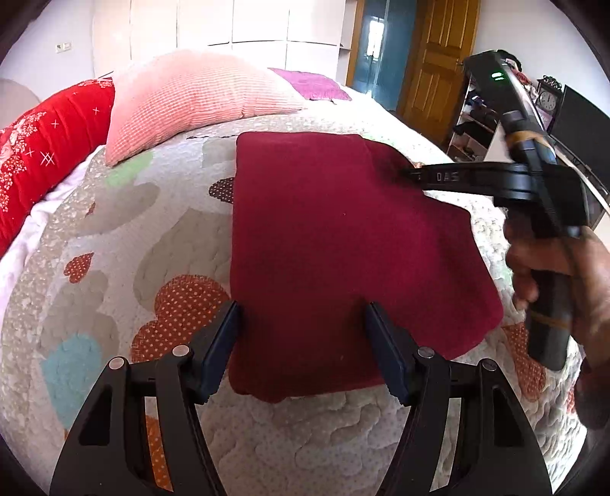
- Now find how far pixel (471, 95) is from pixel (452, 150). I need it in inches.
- approx 23.0 inches
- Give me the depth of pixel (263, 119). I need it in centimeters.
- 38.1 centimeters or so.
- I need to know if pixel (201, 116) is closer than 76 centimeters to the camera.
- Yep.
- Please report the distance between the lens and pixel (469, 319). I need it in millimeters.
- The depth is 137 millimeters.
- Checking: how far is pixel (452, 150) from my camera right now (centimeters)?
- 167.9 centimeters or so.
